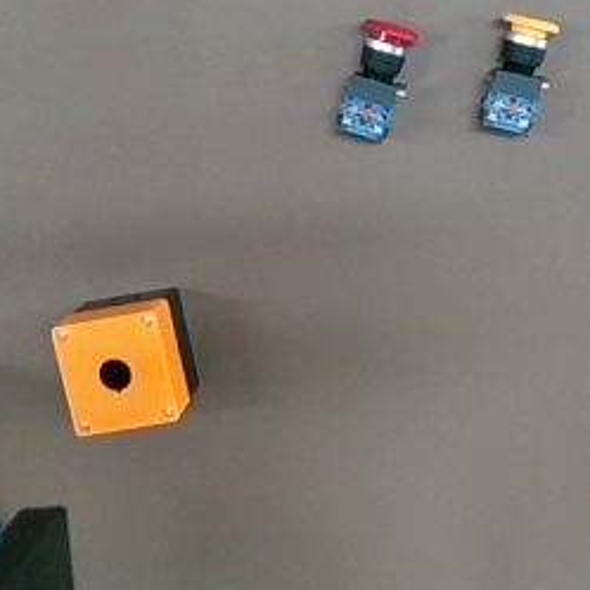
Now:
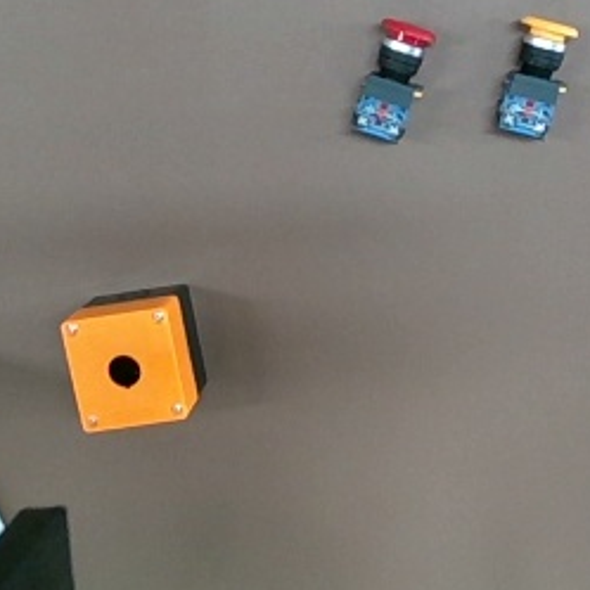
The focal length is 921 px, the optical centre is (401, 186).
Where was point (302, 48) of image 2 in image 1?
[286, 50]
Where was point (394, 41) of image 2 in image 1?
[376, 41]
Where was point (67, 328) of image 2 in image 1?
[58, 333]
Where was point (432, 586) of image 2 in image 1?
[428, 583]
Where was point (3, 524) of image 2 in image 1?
[0, 528]
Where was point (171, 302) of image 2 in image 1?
[161, 305]
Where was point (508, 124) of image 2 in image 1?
[491, 121]
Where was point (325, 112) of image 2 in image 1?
[309, 113]
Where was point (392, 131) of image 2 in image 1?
[376, 130]
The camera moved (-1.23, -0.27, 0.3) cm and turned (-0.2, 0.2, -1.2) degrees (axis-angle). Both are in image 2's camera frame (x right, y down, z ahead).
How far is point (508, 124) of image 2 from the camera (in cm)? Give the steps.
Same point in image 1: (491, 121)
Lens distortion: small
Without the rotation = (491, 121) rotated by (0.2, -0.2, 1.2) degrees = (489, 120)
Disparity in x = 489 - 508 = -19 px
Pixels from centre = 489 - 401 = 88 px
Depth = (focal length * move right - pixels from centre * move ahead) / disparity = (921 * (-1.23) - 88 * 0.3) / (-19) = (-1132.83 - 26.4) / (-19) = -1159.23 / (-19) = 61.0 cm
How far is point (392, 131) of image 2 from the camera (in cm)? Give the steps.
Same point in image 1: (376, 130)
Lens distortion: small
Without the rotation = (376, 130) rotated by (0.2, -0.2, 1.2) degrees = (374, 126)
Disparity in x = 374 - 392 = -18 px
Pixels from centre = 374 - 401 = -27 px
Depth = (focal length * move right - pixels from centre * move ahead) / disparity = (921 * (-1.23) - (-27) * 0.3) / (-18) = (-1132.83 - (-8.1)) / (-18) = -1124.73 / (-18) = 62.5 cm
